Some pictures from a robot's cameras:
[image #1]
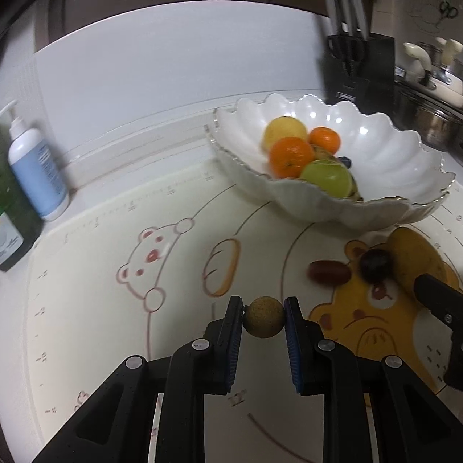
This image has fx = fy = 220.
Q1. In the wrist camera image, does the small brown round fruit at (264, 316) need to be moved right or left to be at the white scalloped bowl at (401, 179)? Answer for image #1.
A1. right

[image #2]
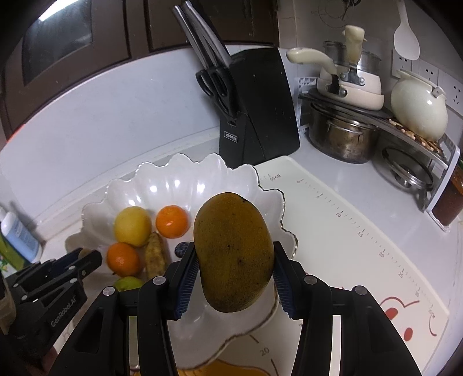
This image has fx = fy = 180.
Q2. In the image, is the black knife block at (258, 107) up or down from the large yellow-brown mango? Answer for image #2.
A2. up

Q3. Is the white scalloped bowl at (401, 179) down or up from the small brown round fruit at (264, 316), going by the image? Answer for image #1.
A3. up

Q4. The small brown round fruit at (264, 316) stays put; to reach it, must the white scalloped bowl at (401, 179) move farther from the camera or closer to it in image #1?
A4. closer

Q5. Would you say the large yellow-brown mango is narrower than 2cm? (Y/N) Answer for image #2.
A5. N.

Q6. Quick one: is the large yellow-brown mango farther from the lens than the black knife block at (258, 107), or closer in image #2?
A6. closer

